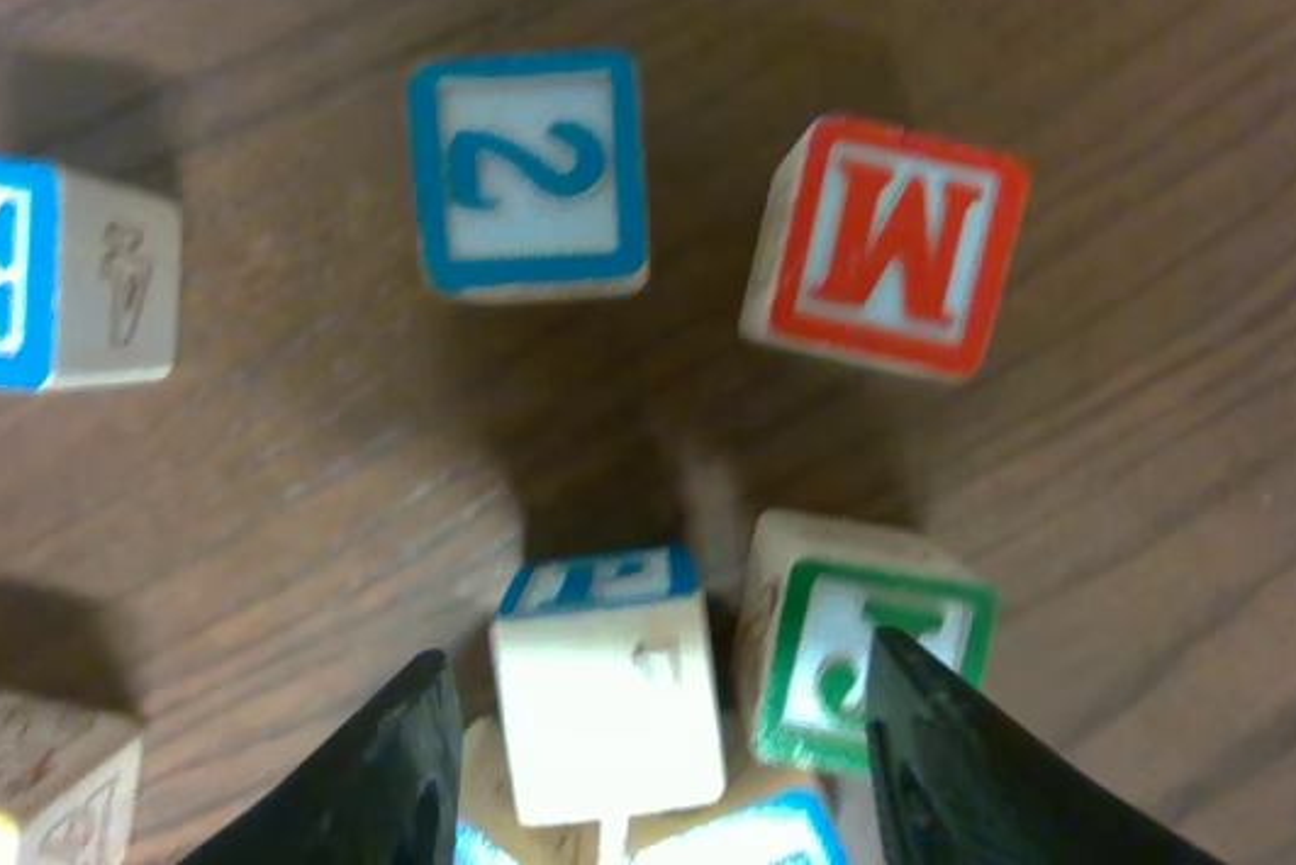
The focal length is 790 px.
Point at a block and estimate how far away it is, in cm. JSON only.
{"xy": [529, 154], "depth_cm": 10.4}
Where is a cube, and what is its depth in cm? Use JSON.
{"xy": [848, 576], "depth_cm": 10.9}
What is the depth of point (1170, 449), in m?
0.138
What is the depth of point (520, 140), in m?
0.104
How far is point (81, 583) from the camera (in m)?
0.141
